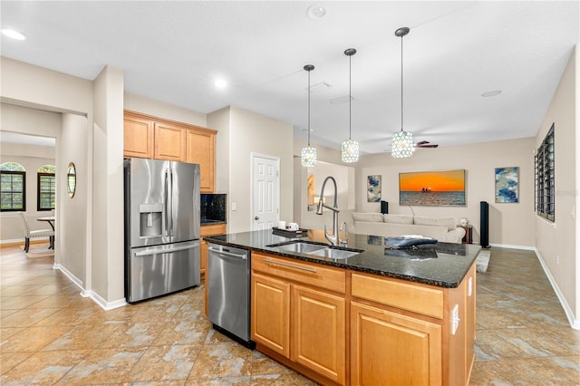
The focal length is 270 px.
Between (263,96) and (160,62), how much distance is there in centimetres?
144

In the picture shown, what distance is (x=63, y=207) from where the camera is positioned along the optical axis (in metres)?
4.57

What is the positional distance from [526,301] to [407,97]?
306 centimetres

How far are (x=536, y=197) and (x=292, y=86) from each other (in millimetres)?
5826

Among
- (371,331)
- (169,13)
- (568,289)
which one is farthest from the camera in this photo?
(568,289)

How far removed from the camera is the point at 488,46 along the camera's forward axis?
267cm

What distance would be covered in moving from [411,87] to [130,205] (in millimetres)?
3887

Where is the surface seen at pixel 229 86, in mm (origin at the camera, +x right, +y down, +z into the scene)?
(-815, -1439, 3699)

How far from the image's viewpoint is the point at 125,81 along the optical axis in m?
3.52

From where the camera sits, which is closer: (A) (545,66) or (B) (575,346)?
(B) (575,346)

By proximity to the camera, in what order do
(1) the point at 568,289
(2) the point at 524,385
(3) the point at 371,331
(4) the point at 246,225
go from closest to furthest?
(3) the point at 371,331 < (2) the point at 524,385 < (1) the point at 568,289 < (4) the point at 246,225

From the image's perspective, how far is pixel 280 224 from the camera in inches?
124

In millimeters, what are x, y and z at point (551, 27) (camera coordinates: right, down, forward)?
(2261, -1431, 2367)

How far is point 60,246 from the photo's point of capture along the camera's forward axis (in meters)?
4.80

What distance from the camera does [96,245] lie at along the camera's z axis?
134 inches

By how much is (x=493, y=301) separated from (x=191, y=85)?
4699mm

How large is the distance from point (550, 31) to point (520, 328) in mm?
2761

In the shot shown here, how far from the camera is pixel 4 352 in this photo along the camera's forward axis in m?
2.27

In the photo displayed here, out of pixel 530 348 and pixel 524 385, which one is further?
pixel 530 348

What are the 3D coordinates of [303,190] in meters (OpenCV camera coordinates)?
(0.36, -0.06, 7.43)

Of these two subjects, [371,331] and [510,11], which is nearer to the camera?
[371,331]

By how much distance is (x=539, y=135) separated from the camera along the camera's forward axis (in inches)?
221

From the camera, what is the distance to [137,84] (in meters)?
3.64
